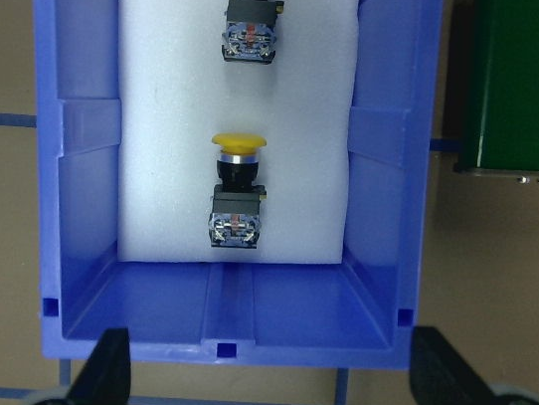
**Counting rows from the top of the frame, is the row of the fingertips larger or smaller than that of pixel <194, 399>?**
smaller

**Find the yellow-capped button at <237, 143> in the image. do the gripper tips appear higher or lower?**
lower

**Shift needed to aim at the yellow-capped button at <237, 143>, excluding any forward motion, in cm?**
left: 1.4cm, then up: 5.8cm

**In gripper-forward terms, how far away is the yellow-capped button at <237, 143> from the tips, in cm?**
15.8cm

